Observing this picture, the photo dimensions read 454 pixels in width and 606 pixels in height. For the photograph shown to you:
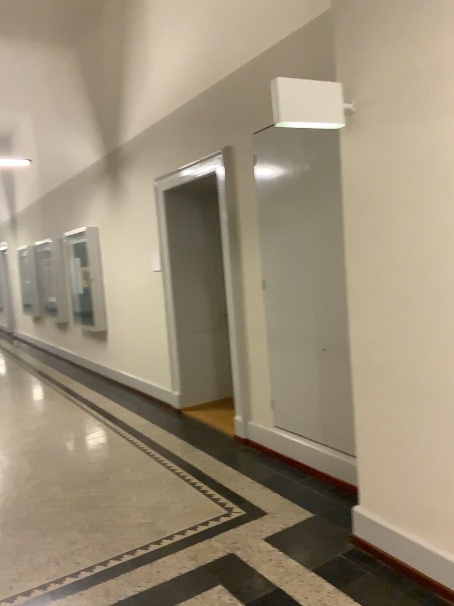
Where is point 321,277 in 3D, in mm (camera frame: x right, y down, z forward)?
(643, -130, 3396)

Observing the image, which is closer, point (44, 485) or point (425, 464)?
point (425, 464)

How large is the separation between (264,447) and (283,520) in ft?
3.80

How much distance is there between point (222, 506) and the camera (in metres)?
3.22

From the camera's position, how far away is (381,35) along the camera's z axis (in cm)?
228

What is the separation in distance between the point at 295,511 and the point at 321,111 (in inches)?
90.0

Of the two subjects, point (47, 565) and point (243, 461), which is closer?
point (47, 565)

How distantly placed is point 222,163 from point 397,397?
2648mm

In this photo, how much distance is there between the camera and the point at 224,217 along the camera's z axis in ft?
14.2

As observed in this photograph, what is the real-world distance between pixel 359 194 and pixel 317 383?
1.56 metres

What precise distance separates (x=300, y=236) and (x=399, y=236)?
1287 millimetres

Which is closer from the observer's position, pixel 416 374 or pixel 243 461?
pixel 416 374

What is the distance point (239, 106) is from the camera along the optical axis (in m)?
4.05

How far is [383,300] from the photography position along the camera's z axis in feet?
7.93

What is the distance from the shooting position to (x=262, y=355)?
4.12 metres

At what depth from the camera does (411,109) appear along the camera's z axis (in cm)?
216

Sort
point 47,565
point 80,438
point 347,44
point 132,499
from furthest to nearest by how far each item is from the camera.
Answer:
1. point 80,438
2. point 132,499
3. point 47,565
4. point 347,44

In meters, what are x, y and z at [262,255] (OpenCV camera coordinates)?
(0.29, -0.32, 4.01)

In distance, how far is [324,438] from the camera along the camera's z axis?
141 inches

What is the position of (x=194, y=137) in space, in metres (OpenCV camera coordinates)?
(-0.30, -1.49, 4.72)

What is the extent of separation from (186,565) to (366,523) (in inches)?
37.9

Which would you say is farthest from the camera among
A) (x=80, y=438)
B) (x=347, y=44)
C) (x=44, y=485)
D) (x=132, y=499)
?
(x=80, y=438)

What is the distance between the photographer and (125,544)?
9.44 feet
